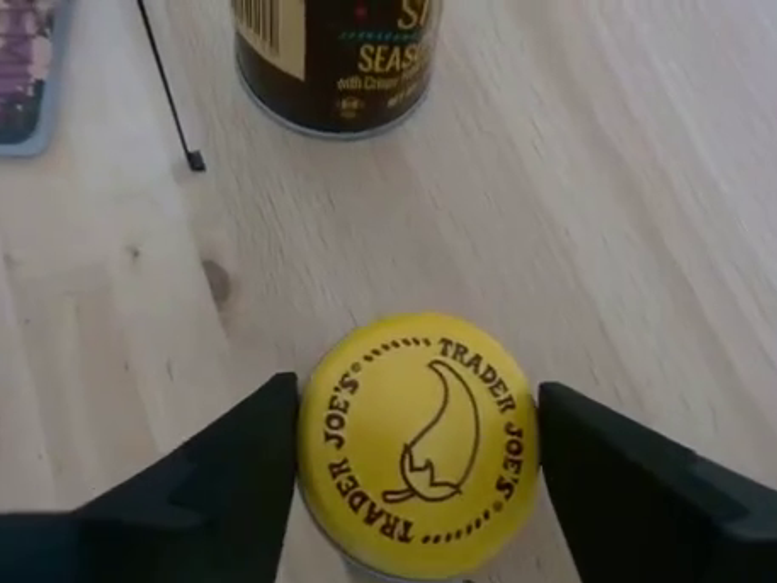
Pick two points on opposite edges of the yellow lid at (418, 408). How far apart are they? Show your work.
Real span ≈ 5.1 cm
Edges: (418, 313), (418, 578)
Span in pixels = 578 - 313 = 265 px
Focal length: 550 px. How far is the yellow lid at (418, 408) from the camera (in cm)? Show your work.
Depth = focal length * real span / span in pixels = 550 * 5.1 / 265 = 10.6 cm
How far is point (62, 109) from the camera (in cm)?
28.4
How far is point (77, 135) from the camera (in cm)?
28.1
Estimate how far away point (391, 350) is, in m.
0.109
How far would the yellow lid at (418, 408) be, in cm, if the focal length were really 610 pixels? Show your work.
Depth = focal length * real span / span in pixels = 610 * 5.1 / 265 = 11.7 cm
